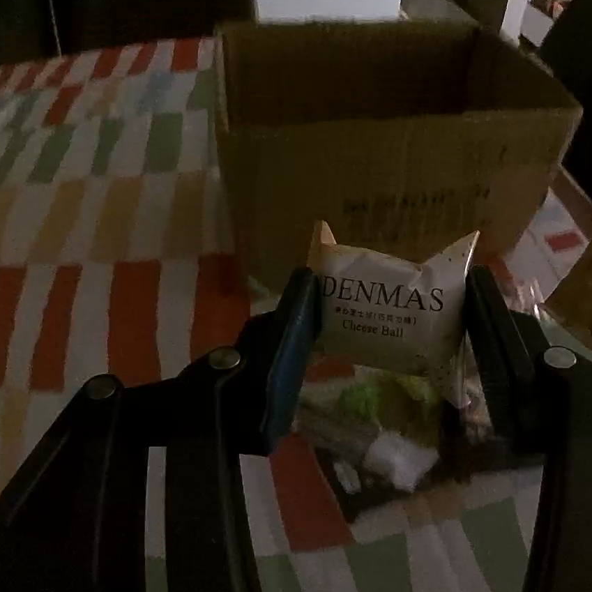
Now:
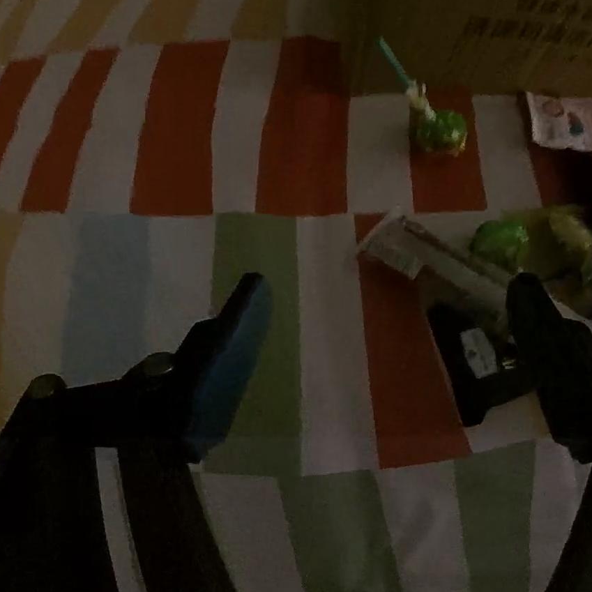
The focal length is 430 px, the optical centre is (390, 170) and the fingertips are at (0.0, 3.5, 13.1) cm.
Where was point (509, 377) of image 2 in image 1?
[370, 492]
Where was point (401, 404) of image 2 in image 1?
[301, 510]
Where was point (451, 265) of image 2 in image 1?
[320, 422]
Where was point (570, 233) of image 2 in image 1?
[414, 389]
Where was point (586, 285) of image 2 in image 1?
[429, 425]
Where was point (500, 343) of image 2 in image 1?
[361, 470]
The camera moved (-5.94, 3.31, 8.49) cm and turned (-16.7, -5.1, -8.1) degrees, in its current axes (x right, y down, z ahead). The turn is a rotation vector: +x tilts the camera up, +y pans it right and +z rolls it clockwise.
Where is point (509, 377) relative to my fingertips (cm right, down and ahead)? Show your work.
In image 1: (370, 492)
Lens distortion: too large to triangulate
Estimated depth: about 15.1 cm
Right of the camera: about 4.7 cm
Down from the camera: about 8.2 cm
From the fingertips = (right, down, depth) - fingertips = (4.7, 8.2, 15.1) - (0.0, 3.5, 13.1) = (4.7, 4.7, 2.0) cm
If I closed now, would that point be between the fingertips? no
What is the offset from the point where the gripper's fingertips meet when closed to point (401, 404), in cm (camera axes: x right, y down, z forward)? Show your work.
In image 1: (301, 510)
Lens distortion: too large to triangulate
Estimated depth: about 15.2 cm
Right of the camera: about 0.5 cm
Down from the camera: about 9.2 cm
From the fingertips = (right, down, depth) - fingertips = (0.5, 9.2, 15.2) - (0.0, 3.5, 13.1) = (0.5, 5.7, 2.1) cm
If I closed now, would that point be between the fingertips? no
